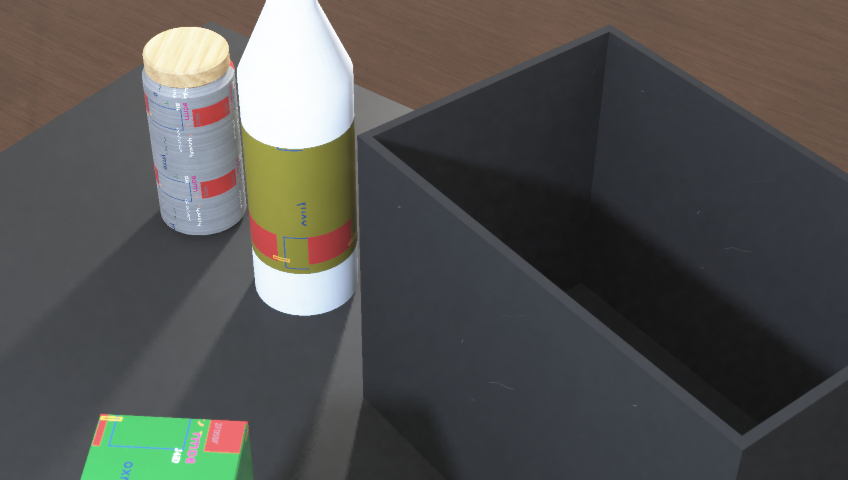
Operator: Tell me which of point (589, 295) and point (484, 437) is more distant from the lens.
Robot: point (589, 295)
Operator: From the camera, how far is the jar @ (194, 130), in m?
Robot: approx. 1.032 m
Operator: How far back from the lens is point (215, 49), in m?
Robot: approx. 1.025 m
